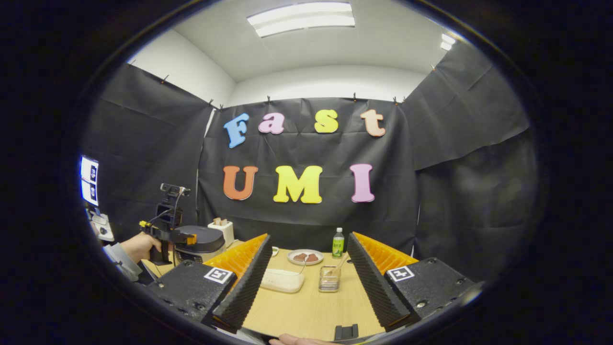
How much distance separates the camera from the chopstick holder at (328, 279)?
16.5 inches
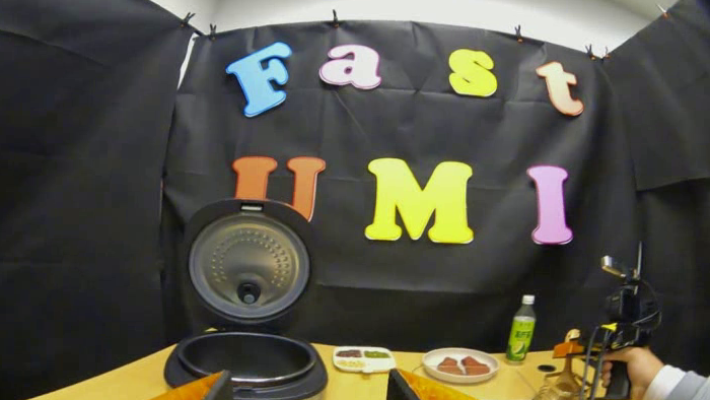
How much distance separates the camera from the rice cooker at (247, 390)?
11.4 inches
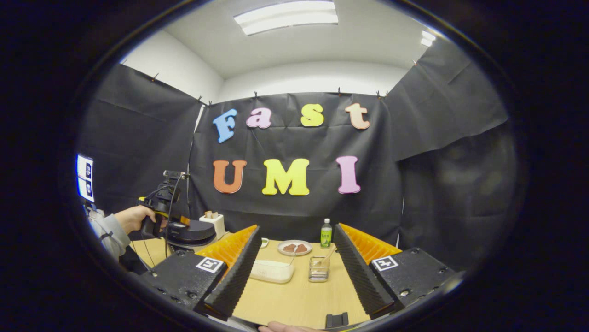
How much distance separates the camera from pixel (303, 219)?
40.3 inches
